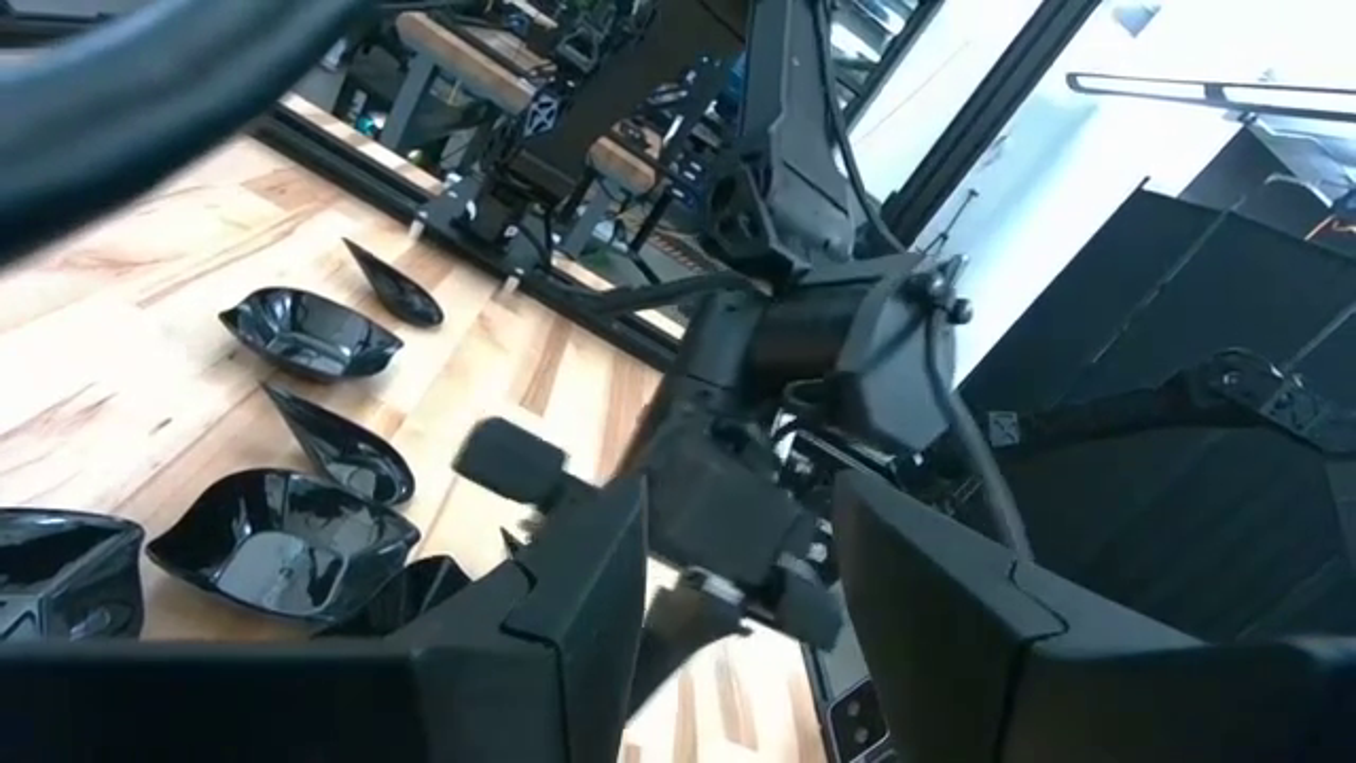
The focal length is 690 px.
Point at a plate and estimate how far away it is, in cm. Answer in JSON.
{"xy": [289, 547], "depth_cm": 30.1}
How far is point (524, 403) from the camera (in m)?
0.551
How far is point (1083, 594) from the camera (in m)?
0.066
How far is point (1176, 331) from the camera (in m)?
2.028
